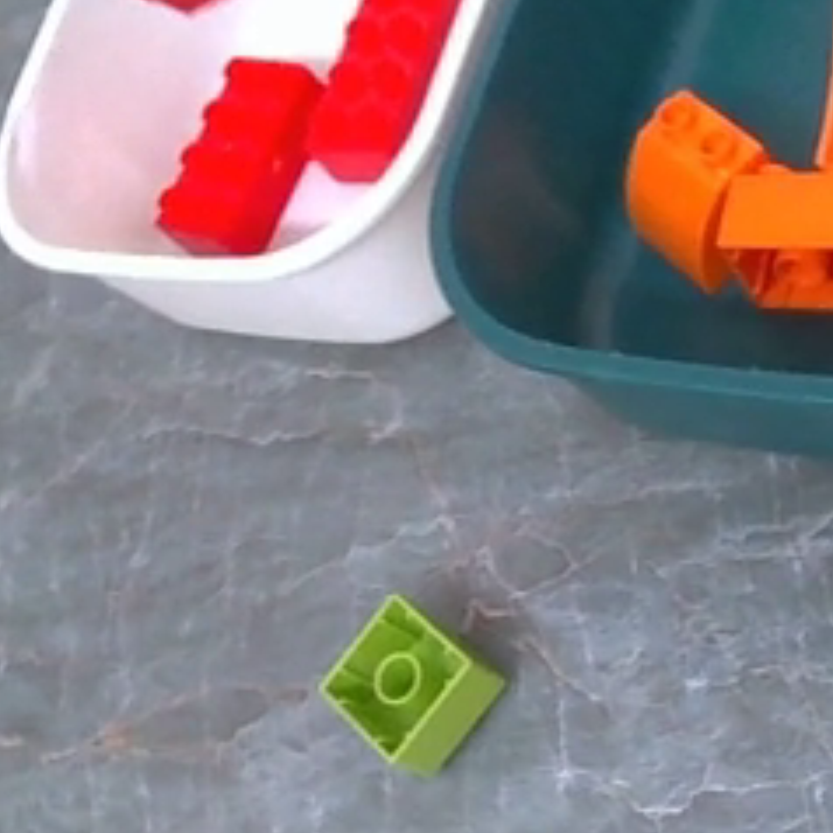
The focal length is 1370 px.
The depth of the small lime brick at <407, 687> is 34.6cm.
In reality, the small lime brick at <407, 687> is 3.7cm wide.
